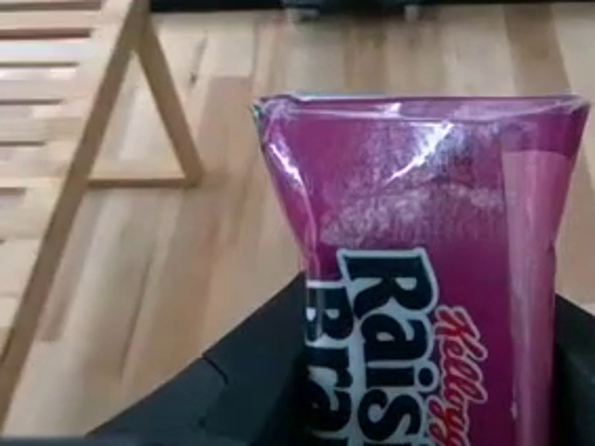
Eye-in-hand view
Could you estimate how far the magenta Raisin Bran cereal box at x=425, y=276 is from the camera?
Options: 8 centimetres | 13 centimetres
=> 8 centimetres
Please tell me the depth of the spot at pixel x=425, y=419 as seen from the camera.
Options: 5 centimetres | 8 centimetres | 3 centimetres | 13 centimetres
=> 8 centimetres
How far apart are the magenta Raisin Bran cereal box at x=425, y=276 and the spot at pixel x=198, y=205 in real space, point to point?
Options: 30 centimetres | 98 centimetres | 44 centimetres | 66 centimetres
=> 44 centimetres
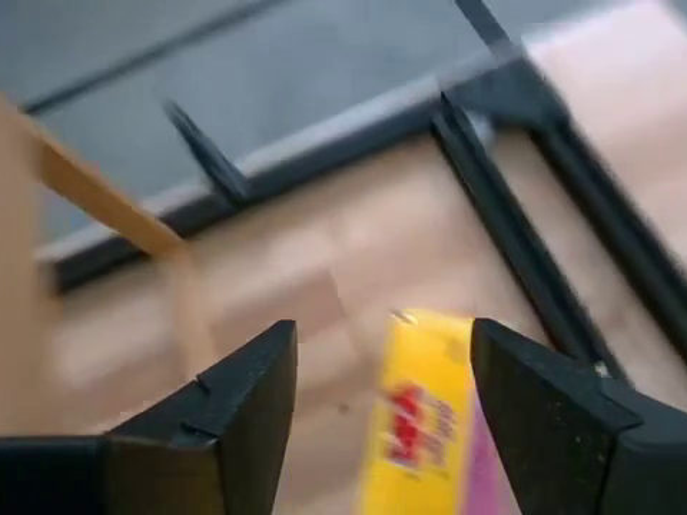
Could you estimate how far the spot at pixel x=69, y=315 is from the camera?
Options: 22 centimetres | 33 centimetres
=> 33 centimetres
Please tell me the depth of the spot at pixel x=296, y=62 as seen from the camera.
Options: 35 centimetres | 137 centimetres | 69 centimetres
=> 137 centimetres
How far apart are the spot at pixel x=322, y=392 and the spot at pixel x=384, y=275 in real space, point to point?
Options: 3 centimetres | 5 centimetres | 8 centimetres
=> 8 centimetres
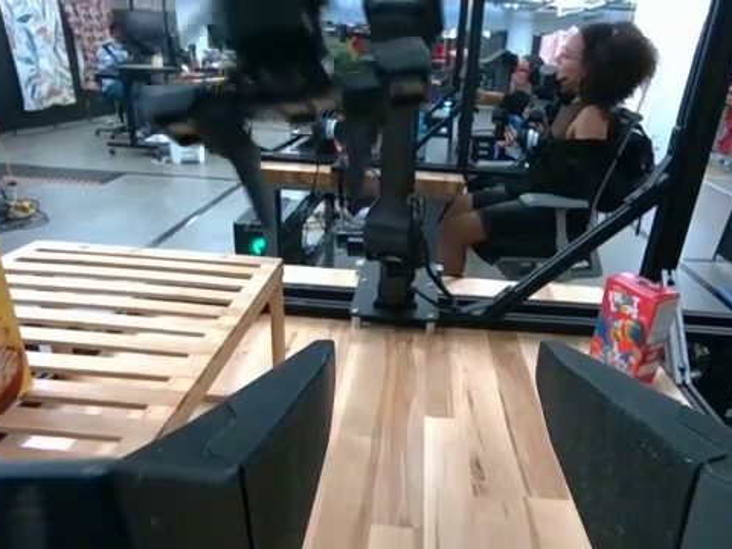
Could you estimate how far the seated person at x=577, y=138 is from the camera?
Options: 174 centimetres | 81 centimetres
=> 174 centimetres
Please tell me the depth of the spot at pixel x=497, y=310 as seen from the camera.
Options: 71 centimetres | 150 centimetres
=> 71 centimetres
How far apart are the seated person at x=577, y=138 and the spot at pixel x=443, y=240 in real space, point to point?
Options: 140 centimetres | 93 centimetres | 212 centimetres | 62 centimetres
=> 62 centimetres
